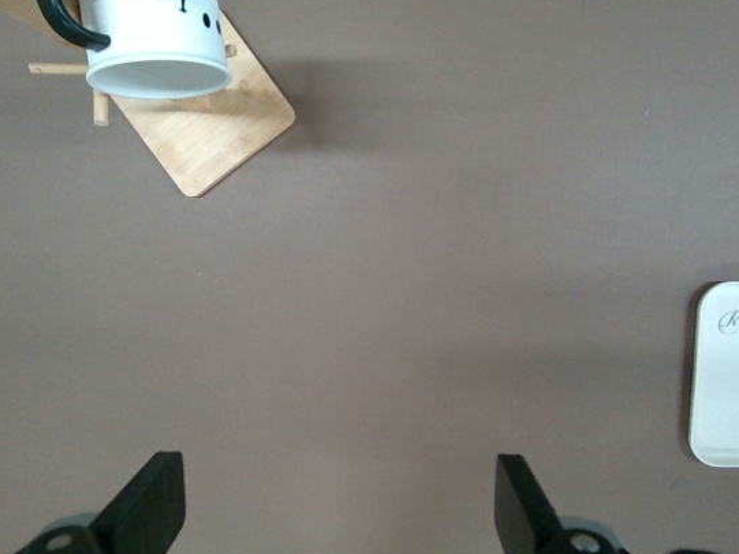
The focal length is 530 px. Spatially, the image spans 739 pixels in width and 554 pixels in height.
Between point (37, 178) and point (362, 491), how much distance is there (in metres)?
0.55

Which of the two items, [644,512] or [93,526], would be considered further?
[644,512]

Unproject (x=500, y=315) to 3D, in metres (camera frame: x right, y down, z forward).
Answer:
(0.154, 0.046, 0.621)

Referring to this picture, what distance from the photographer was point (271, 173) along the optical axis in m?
0.62

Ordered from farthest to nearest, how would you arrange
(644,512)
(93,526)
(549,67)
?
(644,512)
(549,67)
(93,526)

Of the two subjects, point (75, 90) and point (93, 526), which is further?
point (75, 90)

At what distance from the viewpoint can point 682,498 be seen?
2.066 feet

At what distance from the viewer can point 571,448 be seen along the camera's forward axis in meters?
0.63

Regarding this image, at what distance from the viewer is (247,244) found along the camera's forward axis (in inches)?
24.75

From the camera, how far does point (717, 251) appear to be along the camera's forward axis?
60.0cm

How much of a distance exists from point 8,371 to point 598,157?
0.76 m

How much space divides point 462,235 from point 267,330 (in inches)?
10.16

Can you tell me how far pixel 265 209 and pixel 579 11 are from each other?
1.366ft

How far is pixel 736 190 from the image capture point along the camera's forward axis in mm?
593

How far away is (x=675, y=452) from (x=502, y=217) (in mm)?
352

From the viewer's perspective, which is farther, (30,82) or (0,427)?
(0,427)

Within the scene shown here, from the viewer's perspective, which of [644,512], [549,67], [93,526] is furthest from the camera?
[644,512]

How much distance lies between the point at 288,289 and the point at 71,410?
31.9 cm

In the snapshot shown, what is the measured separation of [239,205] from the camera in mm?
625

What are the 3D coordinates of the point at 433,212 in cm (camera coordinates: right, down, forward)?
(7.4, -7.5, 61.3)

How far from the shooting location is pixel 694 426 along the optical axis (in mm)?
613

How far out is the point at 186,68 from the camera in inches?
13.83

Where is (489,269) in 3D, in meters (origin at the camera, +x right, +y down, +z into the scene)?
(0.140, -0.009, 0.616)
